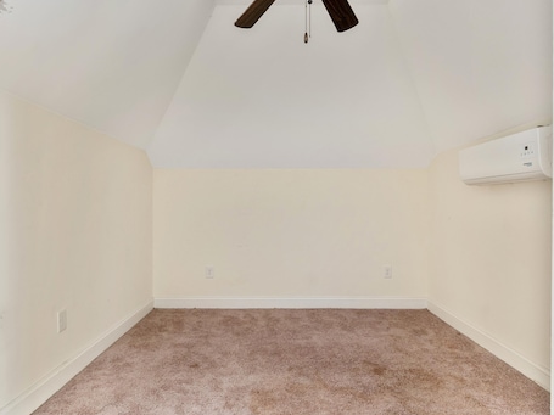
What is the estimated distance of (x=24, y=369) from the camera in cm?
145

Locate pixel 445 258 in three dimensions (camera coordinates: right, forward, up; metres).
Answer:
(1.45, 2.74, -0.44)

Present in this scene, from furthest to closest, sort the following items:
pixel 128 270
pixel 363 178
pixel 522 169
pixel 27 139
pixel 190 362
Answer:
pixel 363 178 > pixel 128 270 > pixel 190 362 > pixel 522 169 > pixel 27 139

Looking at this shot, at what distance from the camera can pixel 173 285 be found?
9.94ft

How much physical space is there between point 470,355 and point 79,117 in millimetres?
2888

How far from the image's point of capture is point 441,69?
2.06 metres

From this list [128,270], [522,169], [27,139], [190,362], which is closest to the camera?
[27,139]

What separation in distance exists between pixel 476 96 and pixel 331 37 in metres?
1.02

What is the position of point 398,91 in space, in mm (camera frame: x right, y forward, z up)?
(970, 2474, 929)

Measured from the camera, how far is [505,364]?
1.97 m

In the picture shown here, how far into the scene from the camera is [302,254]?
10.0ft

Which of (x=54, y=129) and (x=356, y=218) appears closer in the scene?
(x=54, y=129)

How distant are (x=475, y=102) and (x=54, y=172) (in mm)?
2548

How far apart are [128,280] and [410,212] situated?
2629 millimetres

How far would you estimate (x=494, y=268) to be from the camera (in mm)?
2113

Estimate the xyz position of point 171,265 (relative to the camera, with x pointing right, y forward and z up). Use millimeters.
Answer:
(-1041, 3031, -567)

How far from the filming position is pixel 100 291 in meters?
2.12

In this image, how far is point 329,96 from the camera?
8.19ft

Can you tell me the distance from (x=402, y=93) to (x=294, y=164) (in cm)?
111

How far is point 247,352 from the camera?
2.13m

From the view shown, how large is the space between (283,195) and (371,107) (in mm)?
1125

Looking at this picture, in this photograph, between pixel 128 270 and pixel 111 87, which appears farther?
pixel 128 270
